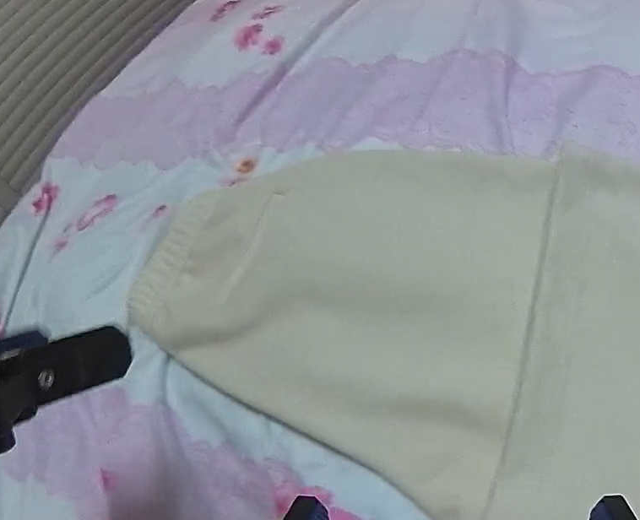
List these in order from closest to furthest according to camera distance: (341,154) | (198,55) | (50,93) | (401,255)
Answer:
1. (401,255)
2. (341,154)
3. (198,55)
4. (50,93)

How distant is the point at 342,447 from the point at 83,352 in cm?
18.6

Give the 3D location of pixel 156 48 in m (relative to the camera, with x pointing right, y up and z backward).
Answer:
(-0.305, 0.379, -0.847)

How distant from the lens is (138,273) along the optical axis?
50.1 cm

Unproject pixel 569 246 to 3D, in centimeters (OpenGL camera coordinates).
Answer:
(14.6, 1.1, -28.6)

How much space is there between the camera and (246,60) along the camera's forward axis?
641 mm

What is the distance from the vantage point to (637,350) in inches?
9.77

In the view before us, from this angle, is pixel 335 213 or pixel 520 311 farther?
pixel 335 213

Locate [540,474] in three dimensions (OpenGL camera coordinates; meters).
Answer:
(0.114, -0.112, -0.239)

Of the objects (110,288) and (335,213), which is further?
(110,288)

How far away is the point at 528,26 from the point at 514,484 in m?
0.411

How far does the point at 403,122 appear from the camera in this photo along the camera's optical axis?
43.4cm

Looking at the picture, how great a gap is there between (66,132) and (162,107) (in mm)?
229

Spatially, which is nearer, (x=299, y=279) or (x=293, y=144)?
(x=299, y=279)

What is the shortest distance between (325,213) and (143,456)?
0.234 meters

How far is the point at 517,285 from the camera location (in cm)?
30.6

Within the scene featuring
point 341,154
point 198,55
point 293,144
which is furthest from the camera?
point 198,55

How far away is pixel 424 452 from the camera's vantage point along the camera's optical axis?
278 millimetres

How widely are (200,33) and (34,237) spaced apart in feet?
1.337

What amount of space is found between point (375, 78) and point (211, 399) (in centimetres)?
32.9

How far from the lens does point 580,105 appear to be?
0.362m

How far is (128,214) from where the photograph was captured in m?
0.569

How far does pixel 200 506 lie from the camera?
1.074ft
